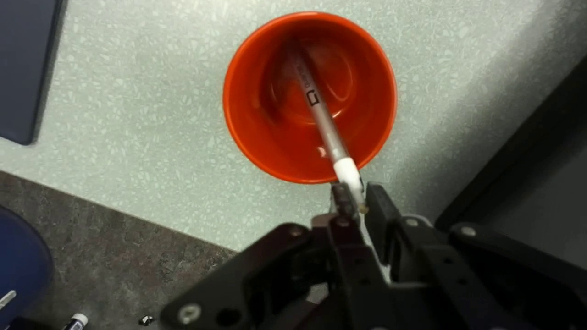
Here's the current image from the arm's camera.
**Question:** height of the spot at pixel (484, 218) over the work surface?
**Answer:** approx. 4.8 centimetres

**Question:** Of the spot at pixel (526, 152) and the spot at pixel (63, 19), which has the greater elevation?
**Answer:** the spot at pixel (526, 152)

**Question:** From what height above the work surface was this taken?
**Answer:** approx. 25.5 centimetres

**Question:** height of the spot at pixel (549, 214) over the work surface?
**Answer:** approx. 5.7 centimetres

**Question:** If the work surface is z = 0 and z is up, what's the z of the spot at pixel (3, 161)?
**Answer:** approx. 0.0 centimetres

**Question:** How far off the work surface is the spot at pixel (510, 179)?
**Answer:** approx. 4.4 centimetres

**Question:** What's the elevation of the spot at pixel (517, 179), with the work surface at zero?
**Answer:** approx. 4.7 centimetres

